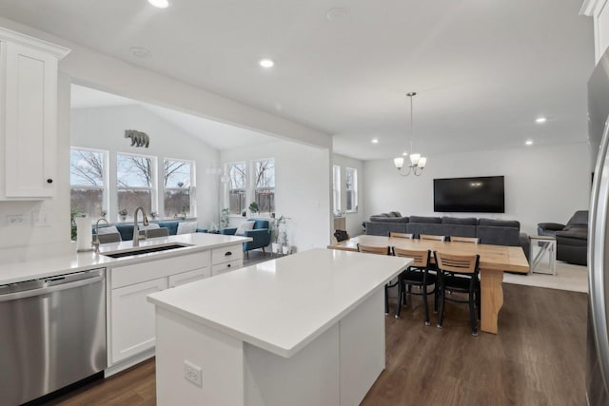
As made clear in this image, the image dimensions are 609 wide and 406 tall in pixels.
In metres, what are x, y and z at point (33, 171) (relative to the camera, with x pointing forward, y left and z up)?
(2.04, 1.92, 0.22)

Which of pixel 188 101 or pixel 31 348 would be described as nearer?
pixel 31 348

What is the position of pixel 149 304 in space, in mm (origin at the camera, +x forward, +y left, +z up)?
(2379, 1283, -845)

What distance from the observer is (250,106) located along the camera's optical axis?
409cm

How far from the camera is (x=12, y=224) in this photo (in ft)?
7.02

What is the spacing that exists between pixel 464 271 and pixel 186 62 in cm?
340

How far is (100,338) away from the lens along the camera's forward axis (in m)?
2.11

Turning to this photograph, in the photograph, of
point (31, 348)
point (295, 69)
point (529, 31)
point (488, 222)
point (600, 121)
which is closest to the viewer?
point (600, 121)

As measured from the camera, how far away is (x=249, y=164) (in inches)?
311

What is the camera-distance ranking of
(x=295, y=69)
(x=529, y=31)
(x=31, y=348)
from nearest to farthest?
1. (x=31, y=348)
2. (x=529, y=31)
3. (x=295, y=69)

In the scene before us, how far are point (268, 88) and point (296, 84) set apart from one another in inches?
14.2

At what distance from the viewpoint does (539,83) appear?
10.9ft

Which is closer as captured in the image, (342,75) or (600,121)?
(600,121)

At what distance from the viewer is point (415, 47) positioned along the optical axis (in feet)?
8.23

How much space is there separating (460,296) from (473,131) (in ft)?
11.5

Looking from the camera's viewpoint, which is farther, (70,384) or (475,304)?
(475,304)

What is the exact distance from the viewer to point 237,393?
1058mm

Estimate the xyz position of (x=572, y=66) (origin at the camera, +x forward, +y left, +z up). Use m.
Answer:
(2.89, -2.70, 1.38)

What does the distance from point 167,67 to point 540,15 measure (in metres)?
3.19

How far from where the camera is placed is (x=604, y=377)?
29.2 inches

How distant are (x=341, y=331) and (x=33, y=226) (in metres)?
2.45

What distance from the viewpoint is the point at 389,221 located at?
627 cm

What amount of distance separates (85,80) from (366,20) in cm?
243
